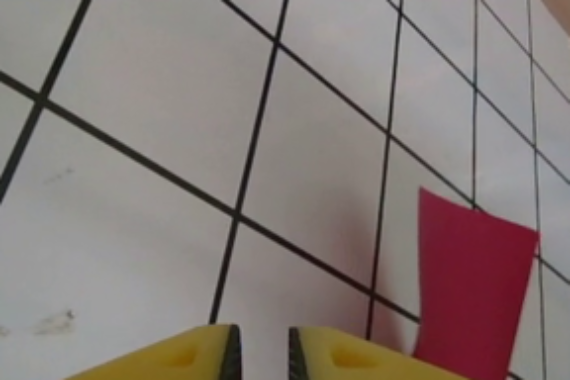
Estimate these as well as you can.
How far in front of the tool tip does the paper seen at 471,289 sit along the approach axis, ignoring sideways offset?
Roughly 145 mm.

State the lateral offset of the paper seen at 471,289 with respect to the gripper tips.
Right by 89 mm.

